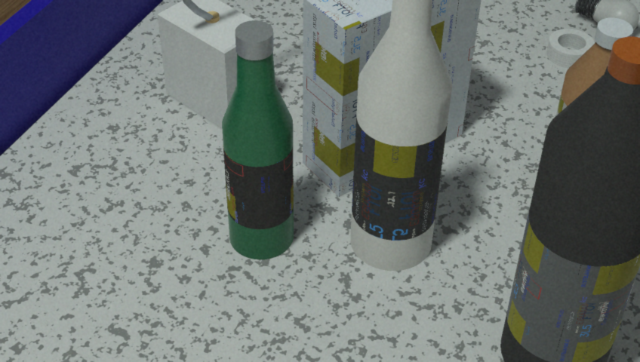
Please determine how far apart the bottle at (258, 151) and the bulb at (608, 10) are. Give it in centimeters. Format: JSON
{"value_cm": 54.1}
Which of point (252, 236) and the bulb at (608, 10) is the camera farther from? Format: JSON
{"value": "bulb at (608, 10)"}
Is the bottle at (258, 151) more distant from the camera than 110 cm? Format: JSON
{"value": false}
Please tell me the depth of point (592, 38) as seen from the camera. Give it in centimeters. Format: JSON
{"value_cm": 115.9}
Along the viewing direction, how far away is point (405, 234) (centimeters)? Format: JSON
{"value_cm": 89.0}
Which is the more faraway one, point (452, 28) or point (477, 44)? Format: JSON
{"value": "point (477, 44)"}
From the viewpoint of this shot, is point (370, 259) under 50 cm away? Format: JSON
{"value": false}
I'd like the distance from the camera to point (238, 13). Give it in centimeters. Format: JSON
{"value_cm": 103.4}
